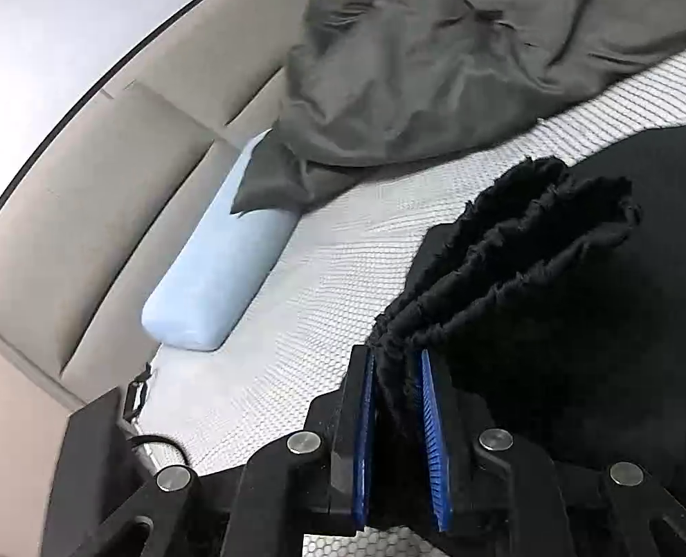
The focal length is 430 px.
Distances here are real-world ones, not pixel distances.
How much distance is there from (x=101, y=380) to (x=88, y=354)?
86 millimetres

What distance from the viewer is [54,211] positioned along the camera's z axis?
1.128m

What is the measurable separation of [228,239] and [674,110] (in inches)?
32.42

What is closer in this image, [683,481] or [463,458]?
[463,458]

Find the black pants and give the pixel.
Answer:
(618, 332)

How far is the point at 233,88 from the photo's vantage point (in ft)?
4.635

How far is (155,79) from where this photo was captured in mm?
1294

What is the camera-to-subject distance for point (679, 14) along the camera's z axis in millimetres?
244

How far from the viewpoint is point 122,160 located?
1236mm

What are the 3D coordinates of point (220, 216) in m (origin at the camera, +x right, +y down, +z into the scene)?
(-0.290, -0.143, 0.982)

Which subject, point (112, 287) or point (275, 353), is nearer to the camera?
point (275, 353)

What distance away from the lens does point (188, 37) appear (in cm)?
136.0

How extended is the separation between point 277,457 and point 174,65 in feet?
5.229

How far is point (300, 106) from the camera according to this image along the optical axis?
710mm

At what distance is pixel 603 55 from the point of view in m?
0.320

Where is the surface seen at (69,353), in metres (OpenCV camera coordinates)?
(-0.849, 0.242, 1.124)

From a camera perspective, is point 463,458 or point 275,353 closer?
point 463,458

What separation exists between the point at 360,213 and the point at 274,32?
4.170 feet
